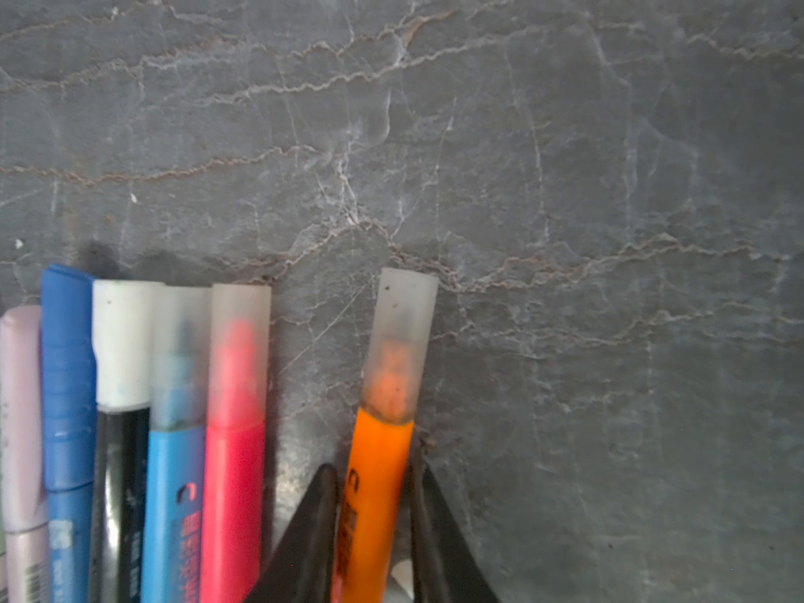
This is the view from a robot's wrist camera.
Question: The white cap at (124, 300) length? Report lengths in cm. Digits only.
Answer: 3

